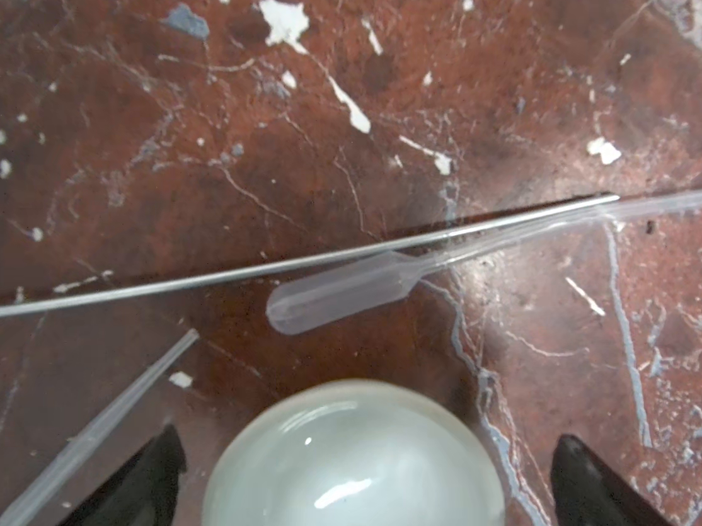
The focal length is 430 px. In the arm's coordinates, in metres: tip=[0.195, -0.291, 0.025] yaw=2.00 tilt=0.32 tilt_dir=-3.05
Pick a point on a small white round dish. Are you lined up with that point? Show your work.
Small white round dish: pixel (356, 502)
Where the gripper would land: (359, 454)
Offset right in the picture ≈ 0.000 m
Offset up in the picture ≈ -0.013 m
Picture right, in the arm's axes = (cos(yaw), sin(yaw)) = (cos(2.00), sin(2.00)) = (-0.416, 0.909)
Picture up, in the arm's axes = (-sin(yaw), cos(yaw)) = (-0.909, -0.416)
Move = offset right * picture right + offset up * picture up = 0.000 * (-0.416, 0.909) + (-0.013) * (-0.909, -0.416) = (0.012, 0.005) m
New position = tip + move = (0.195, -0.291) + (0.012, 0.005) = (0.207, -0.286) m
Distance to move = sqrt(0.012^2 + 0.005^2) = 0.013 m
Lined up (within 0.02 m)? 0.013 < 0.02, so yes
